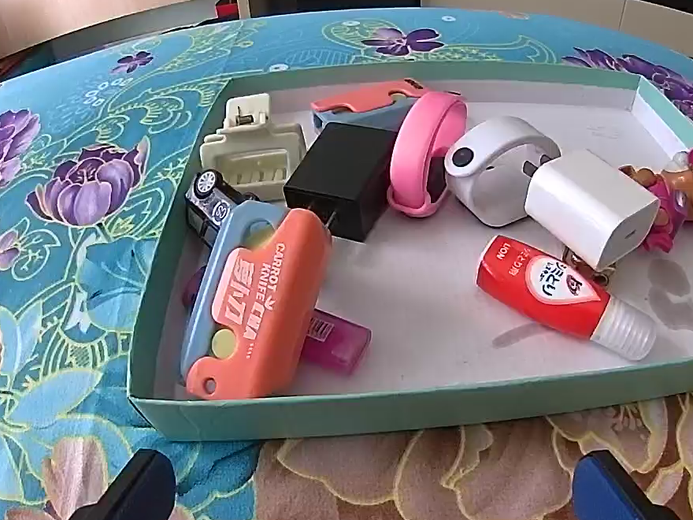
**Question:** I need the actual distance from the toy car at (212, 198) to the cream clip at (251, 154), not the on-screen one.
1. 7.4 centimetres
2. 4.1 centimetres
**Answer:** 2. 4.1 centimetres

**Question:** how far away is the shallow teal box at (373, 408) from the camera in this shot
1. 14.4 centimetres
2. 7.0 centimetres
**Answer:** 1. 14.4 centimetres

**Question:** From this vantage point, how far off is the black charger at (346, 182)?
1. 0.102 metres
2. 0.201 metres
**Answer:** 2. 0.201 metres

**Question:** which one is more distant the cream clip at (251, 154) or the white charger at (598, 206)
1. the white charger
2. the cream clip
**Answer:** 2. the cream clip

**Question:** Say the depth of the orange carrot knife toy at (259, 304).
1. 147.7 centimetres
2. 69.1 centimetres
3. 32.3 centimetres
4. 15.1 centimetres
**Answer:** 4. 15.1 centimetres

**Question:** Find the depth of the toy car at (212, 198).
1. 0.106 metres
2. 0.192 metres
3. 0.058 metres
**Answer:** 2. 0.192 metres

